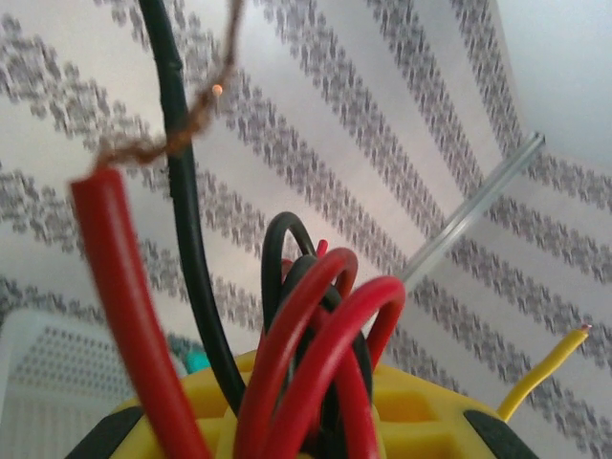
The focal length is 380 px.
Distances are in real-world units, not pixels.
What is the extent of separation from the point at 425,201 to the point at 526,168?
0.282m

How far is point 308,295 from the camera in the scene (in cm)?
6.5

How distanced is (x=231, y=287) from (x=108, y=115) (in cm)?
35.5

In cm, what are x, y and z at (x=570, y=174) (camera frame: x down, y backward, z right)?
(-13.0, -83.5, 60.8)

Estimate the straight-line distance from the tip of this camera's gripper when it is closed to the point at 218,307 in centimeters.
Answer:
62.8

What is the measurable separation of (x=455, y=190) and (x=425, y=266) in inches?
7.62

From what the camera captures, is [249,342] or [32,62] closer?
[32,62]

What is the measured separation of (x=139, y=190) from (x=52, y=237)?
123 millimetres

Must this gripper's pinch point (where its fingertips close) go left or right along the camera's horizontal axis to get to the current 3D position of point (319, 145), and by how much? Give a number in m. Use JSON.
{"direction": "right", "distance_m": 0.033}

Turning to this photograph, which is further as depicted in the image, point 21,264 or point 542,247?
point 542,247

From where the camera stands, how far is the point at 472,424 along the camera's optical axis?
0.198ft

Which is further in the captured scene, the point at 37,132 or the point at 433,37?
the point at 433,37

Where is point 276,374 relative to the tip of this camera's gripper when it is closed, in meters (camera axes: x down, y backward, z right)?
(-0.012, 0.035, -0.004)

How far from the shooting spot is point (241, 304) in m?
0.720

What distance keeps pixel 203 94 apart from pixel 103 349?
379 millimetres

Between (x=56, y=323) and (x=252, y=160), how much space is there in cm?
34.4

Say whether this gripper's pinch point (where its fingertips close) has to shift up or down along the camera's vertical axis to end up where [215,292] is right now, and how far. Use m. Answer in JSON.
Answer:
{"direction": "down", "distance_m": 0.072}

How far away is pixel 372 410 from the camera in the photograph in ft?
0.213

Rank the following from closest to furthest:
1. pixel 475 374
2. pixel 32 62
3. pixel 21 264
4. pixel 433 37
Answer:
1. pixel 32 62
2. pixel 21 264
3. pixel 433 37
4. pixel 475 374

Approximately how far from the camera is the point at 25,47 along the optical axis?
1.227 feet

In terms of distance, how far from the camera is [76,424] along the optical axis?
49.6 centimetres

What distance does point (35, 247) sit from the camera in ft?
1.561

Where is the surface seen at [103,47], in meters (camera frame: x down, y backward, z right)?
(-0.203, -0.407, -0.214)

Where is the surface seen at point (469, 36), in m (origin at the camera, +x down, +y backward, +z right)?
(-0.351, -0.667, 0.303)

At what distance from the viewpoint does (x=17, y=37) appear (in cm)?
36.8

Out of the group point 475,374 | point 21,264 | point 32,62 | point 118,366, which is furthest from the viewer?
point 475,374

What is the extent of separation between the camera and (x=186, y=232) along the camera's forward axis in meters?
0.069
